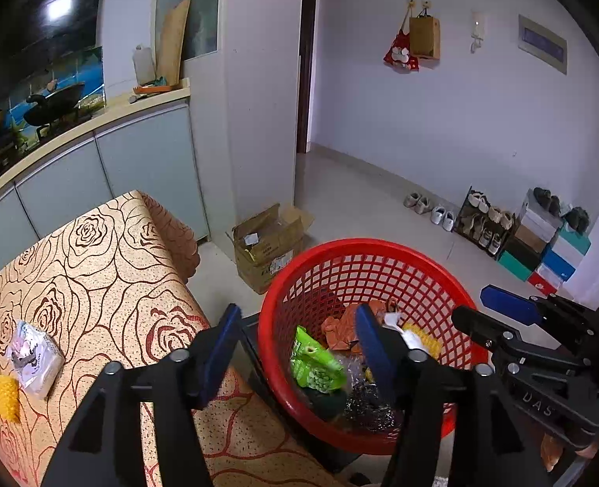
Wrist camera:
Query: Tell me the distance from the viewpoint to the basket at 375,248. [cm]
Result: 25.0 cm.
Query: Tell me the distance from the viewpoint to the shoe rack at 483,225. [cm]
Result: 124.7 cm.
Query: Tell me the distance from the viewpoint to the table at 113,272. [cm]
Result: 18.7 cm.
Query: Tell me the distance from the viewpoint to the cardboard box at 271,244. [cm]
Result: 89.3 cm.
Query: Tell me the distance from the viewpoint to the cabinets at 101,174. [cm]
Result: 62.0 cm.
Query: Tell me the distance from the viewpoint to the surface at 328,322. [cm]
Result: 27.7 cm.
